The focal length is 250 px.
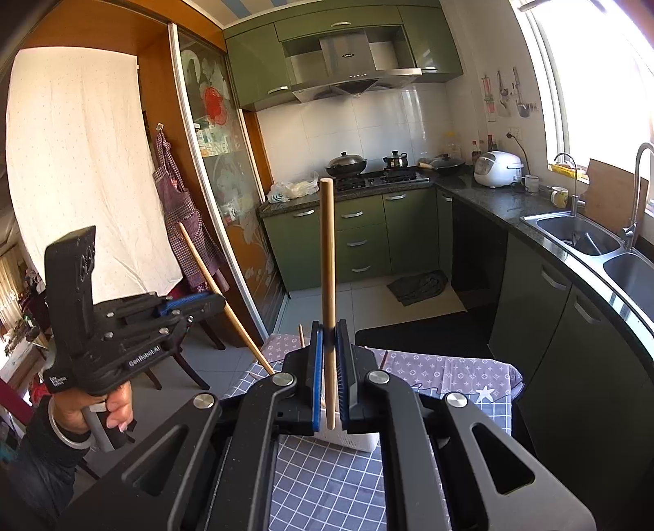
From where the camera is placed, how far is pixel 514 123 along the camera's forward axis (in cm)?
105.7

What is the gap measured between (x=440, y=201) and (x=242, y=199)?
133.6 cm

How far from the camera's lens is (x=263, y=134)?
194.9 cm

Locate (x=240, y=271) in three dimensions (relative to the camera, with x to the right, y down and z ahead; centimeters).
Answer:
(-47.2, 1.2, 136.3)

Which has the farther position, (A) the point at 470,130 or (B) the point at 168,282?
(A) the point at 470,130

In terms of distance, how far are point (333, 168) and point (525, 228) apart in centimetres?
135.9

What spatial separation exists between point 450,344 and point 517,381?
37.76 inches

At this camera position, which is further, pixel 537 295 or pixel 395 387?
pixel 537 295

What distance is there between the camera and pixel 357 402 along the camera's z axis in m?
0.070

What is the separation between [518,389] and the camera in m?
0.410

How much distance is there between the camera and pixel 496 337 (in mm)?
1024

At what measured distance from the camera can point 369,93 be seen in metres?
1.742

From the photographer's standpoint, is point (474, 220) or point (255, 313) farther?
point (255, 313)

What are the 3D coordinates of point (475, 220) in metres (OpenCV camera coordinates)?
(0.762, -0.248, 1.101)

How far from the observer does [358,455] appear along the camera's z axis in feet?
1.107

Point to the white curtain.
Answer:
[78, 163]

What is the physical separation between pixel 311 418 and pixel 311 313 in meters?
1.859

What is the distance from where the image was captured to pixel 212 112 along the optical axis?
1.213 meters
